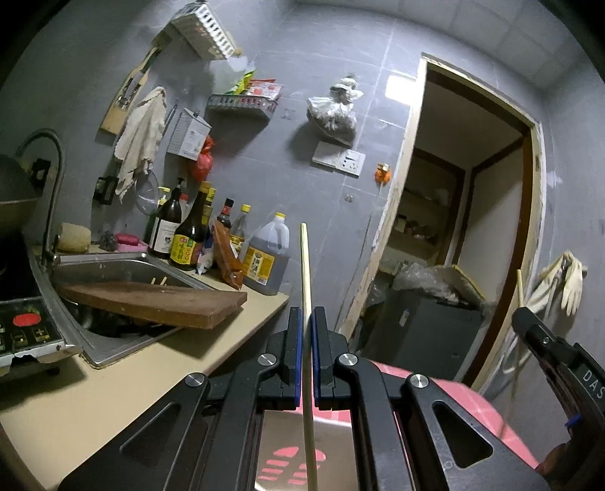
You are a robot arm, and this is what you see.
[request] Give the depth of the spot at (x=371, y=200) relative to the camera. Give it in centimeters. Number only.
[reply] 74.8
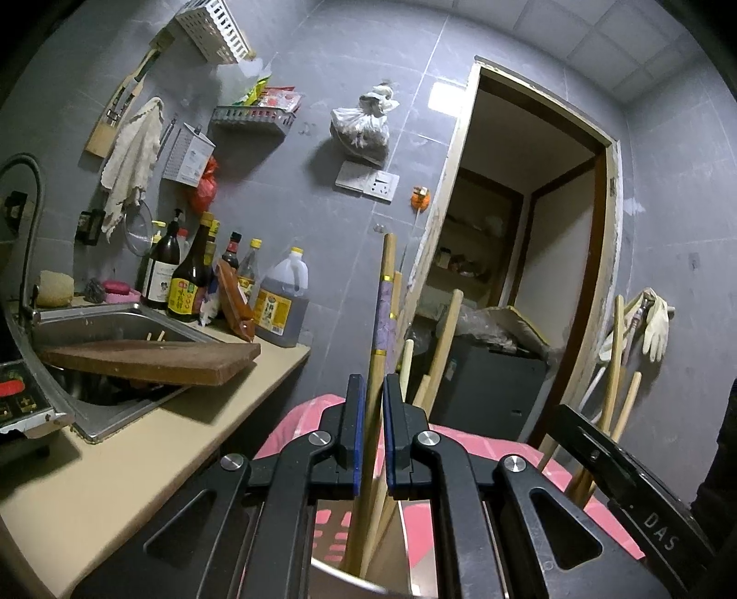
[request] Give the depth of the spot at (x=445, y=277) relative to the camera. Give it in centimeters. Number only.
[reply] 211.6
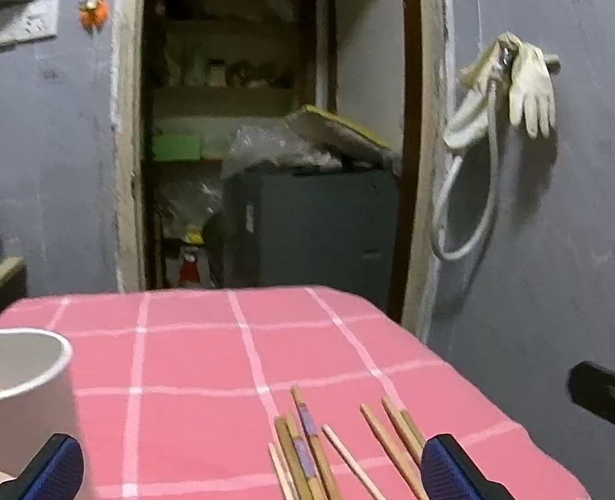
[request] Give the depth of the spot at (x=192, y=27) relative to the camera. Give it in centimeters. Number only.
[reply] 186.0
